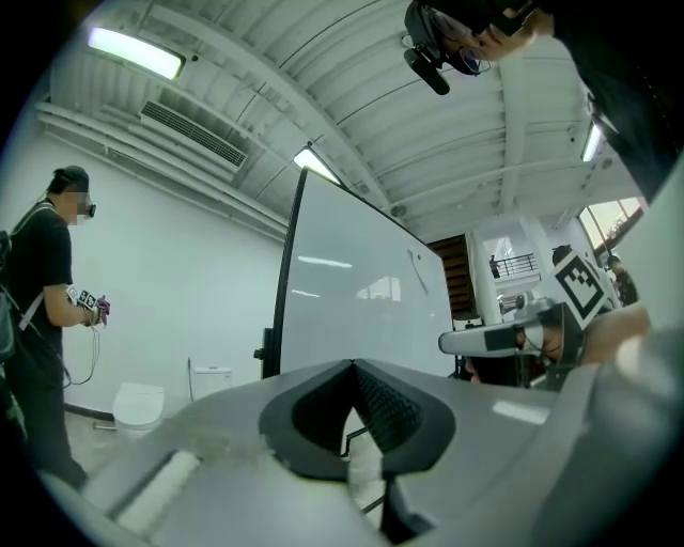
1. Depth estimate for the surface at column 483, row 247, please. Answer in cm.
212.9 centimetres
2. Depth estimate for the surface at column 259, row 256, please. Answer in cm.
209.8 centimetres
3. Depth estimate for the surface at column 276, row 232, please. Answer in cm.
227.7 centimetres
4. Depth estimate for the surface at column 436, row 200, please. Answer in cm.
197.3 centimetres
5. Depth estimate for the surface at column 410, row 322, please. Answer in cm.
68.7 centimetres
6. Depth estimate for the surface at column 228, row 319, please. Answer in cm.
166.5 centimetres
